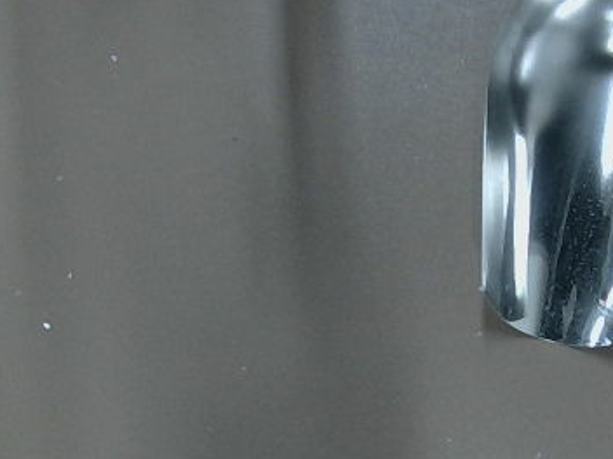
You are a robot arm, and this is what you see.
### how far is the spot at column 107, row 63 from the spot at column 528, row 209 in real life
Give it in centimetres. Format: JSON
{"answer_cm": 19.4}

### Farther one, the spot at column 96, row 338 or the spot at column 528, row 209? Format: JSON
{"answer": "spot at column 96, row 338"}

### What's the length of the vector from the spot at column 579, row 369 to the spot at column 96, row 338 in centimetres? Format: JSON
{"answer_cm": 20.3}

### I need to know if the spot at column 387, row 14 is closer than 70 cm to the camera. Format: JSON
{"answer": true}

